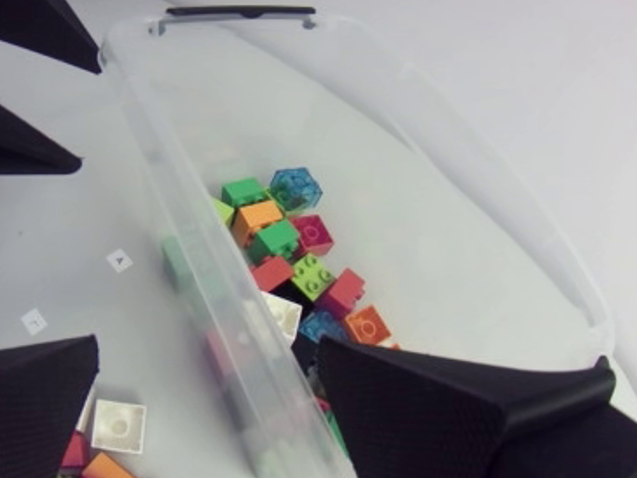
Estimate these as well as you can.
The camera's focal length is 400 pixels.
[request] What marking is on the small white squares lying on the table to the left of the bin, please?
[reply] A dark letter-like symbol
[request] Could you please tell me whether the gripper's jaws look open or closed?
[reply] They look open.
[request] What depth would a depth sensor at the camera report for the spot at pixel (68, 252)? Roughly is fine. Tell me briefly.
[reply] Its depth is about 27 cm.
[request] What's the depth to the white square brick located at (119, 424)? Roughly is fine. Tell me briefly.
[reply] About 20 cm.
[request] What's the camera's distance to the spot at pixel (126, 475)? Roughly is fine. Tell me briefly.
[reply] Approximately 18 cm.
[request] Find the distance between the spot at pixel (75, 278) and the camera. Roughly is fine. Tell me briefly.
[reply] Somewhere near 26 cm.
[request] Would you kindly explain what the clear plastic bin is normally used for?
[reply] It is normally used for storing and holding small items together.
